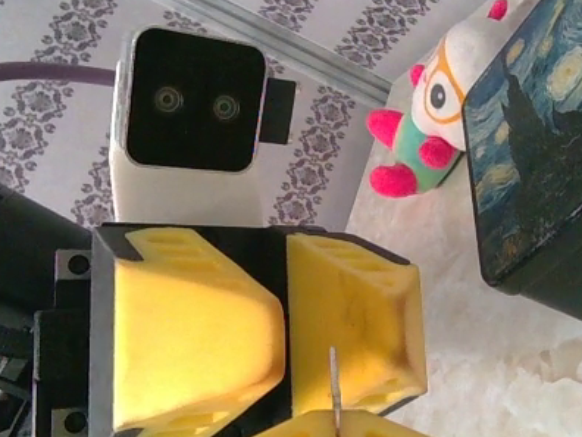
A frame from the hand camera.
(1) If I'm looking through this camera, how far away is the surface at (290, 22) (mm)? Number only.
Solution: 912
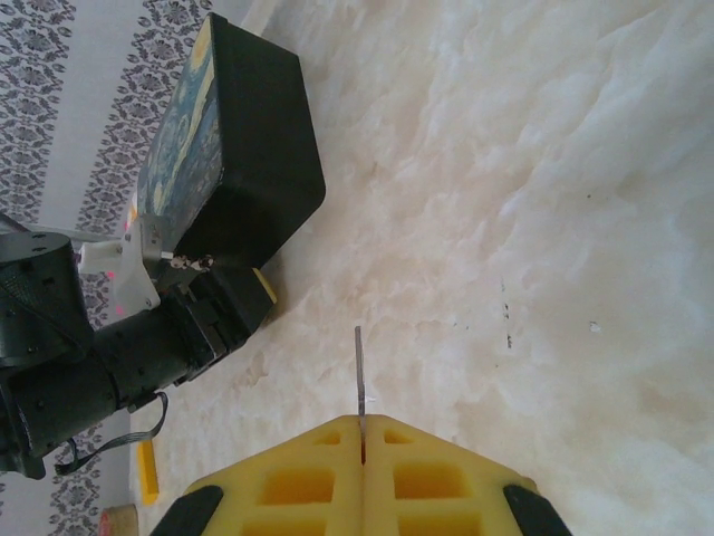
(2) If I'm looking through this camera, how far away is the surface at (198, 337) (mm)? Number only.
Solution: 309
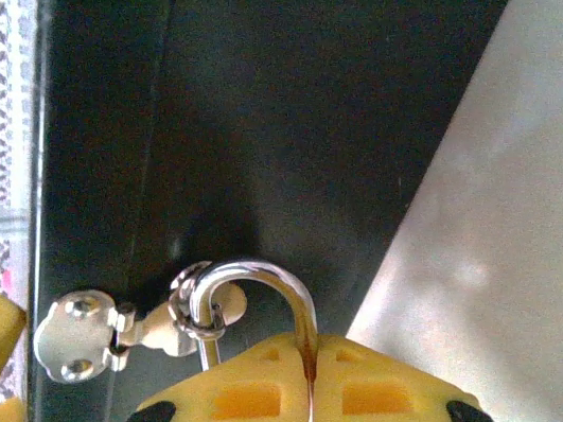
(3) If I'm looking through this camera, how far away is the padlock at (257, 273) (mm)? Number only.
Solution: 83
